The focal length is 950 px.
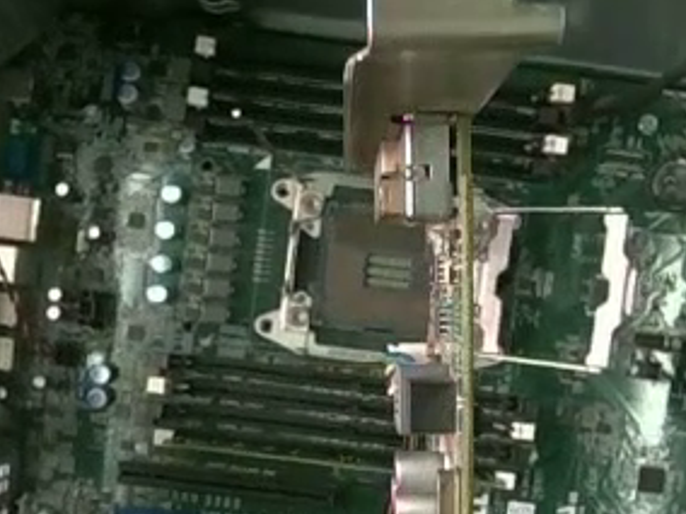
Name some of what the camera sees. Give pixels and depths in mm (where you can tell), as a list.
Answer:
- gpu [423,423]
- plain silvery metal bracket [438,22]: 122 mm

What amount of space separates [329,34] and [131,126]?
0.090 meters

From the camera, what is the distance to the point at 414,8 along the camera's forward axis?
0.401 ft

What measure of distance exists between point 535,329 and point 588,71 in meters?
0.107

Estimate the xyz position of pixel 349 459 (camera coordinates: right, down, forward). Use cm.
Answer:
(0.3, 8.4, 38.8)

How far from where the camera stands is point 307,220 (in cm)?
39.6

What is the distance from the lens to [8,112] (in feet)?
1.303

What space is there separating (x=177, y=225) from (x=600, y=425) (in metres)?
0.195

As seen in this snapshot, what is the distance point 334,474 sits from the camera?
1.276 feet

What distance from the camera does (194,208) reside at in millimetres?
401

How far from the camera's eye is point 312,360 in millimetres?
394

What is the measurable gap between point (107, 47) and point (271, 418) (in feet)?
0.551

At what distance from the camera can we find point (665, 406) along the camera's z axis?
0.392 meters

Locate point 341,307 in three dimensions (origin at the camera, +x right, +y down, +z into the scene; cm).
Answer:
(0.0, 2.2, 39.5)

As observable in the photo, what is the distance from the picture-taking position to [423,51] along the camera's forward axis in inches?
4.93
